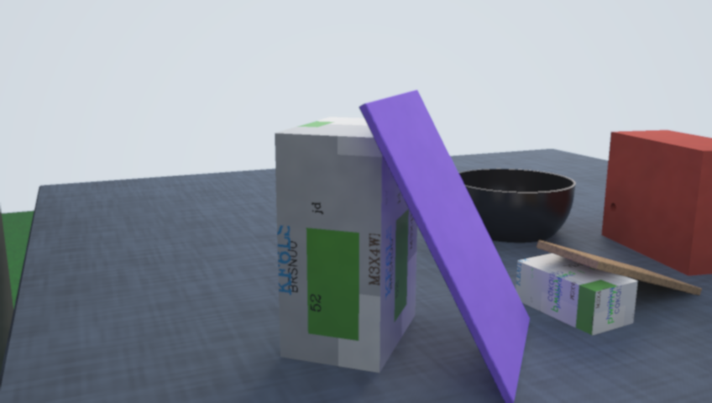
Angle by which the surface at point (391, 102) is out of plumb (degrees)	28 degrees
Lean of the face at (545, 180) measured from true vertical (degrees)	2 degrees
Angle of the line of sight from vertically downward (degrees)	77 degrees
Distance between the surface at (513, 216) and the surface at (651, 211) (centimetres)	10.1 centimeters
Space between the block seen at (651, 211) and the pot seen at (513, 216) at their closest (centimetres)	2.5 centimeters
